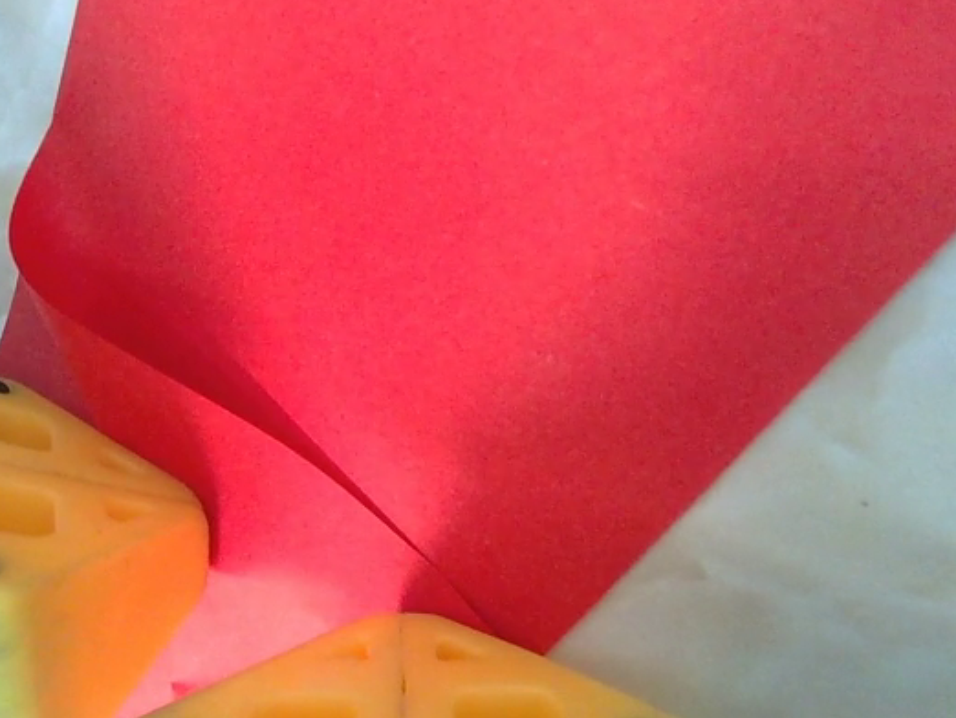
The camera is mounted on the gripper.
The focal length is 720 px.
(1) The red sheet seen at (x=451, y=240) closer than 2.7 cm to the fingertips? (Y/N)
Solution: N.
